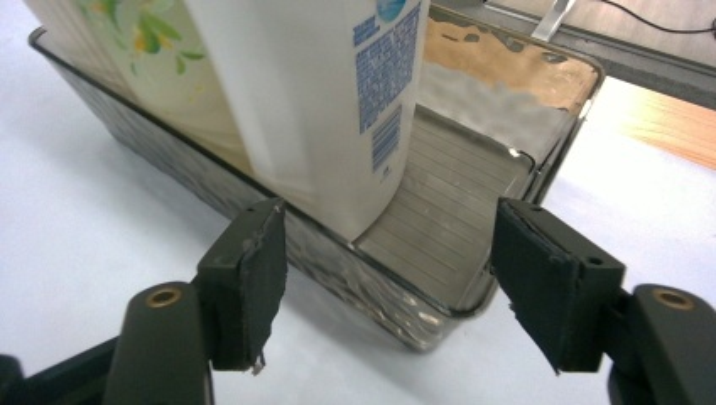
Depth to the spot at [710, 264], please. Around 20.4 cm.
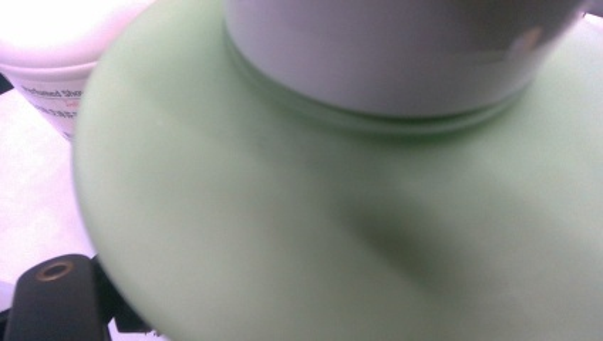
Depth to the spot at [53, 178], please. Around 25.4 cm.
